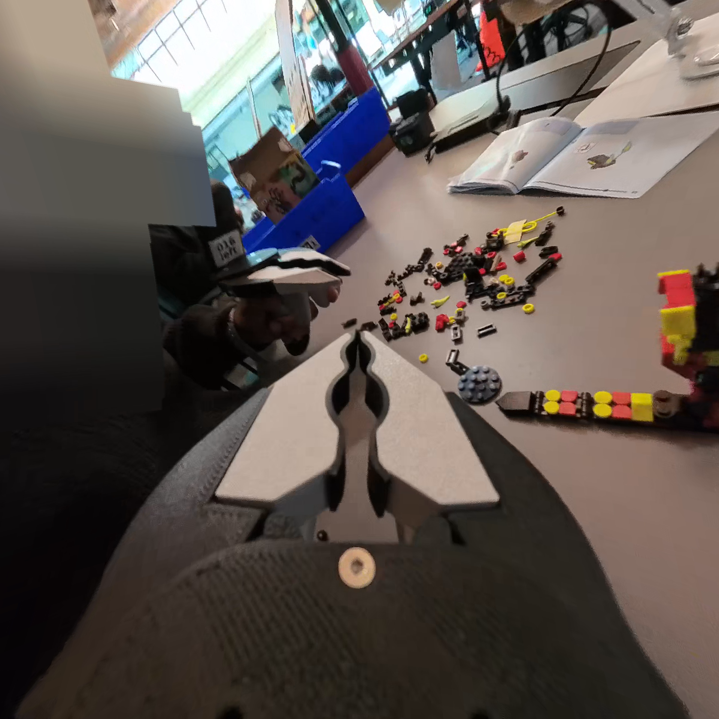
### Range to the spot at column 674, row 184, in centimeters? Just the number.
24

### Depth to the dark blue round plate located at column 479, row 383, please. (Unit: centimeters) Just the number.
23

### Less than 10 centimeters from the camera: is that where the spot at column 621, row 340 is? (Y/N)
N

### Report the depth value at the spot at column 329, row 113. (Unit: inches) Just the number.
158

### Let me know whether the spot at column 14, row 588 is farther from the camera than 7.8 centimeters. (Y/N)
Y

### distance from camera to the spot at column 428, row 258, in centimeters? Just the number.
38

